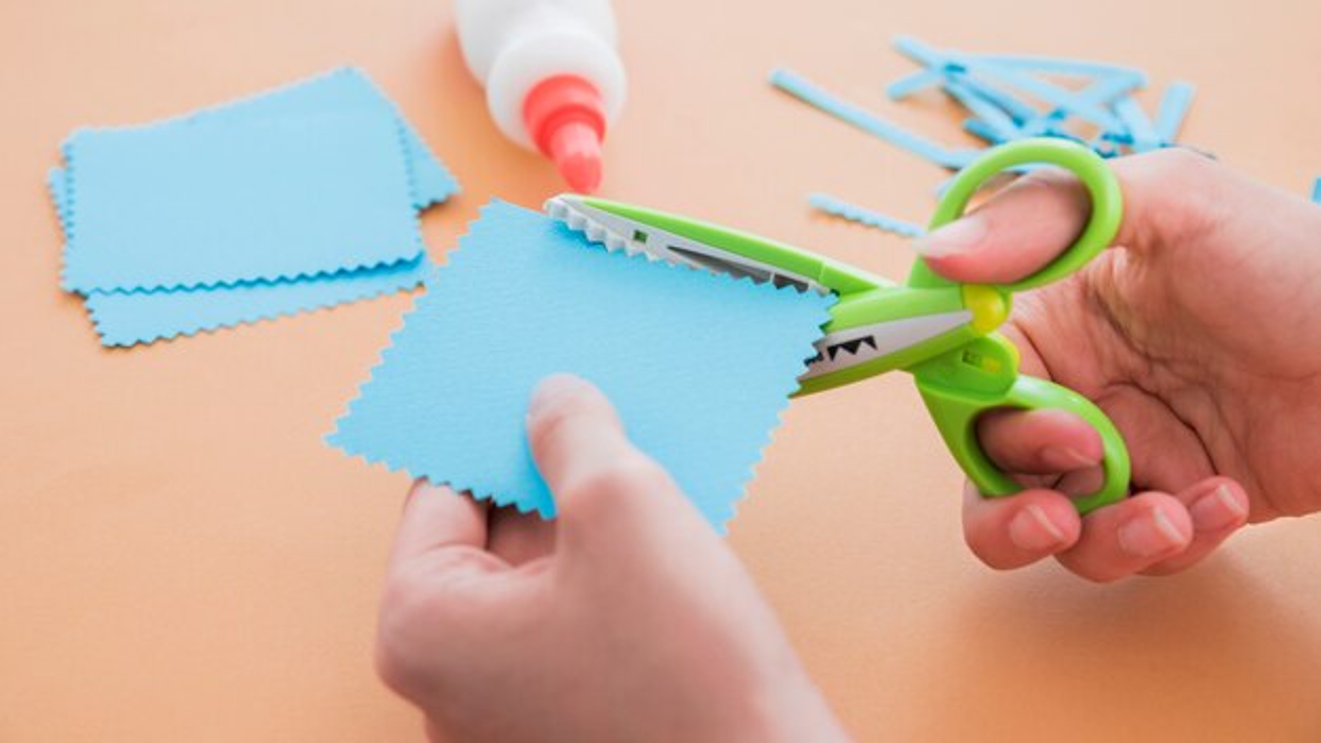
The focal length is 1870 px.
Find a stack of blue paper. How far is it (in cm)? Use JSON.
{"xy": [247, 210], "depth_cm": 57.6}
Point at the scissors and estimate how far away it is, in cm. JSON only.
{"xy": [910, 309], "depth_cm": 44.7}
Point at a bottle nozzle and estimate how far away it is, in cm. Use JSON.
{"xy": [568, 127], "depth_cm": 56.4}
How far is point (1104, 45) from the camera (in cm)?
66.4
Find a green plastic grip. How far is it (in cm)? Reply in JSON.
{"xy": [1001, 391], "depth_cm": 45.7}
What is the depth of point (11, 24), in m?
0.645
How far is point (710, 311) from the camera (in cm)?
46.3
